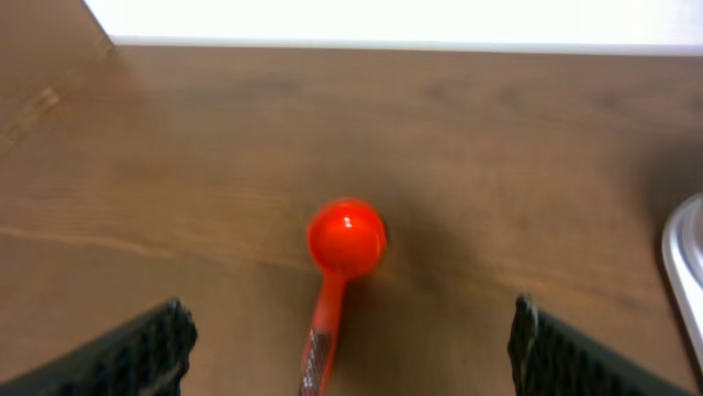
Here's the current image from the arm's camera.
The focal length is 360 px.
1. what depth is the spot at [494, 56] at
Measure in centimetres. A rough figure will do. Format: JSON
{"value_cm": 47}
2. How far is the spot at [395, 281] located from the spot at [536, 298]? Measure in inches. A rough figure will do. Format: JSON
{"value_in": 4}
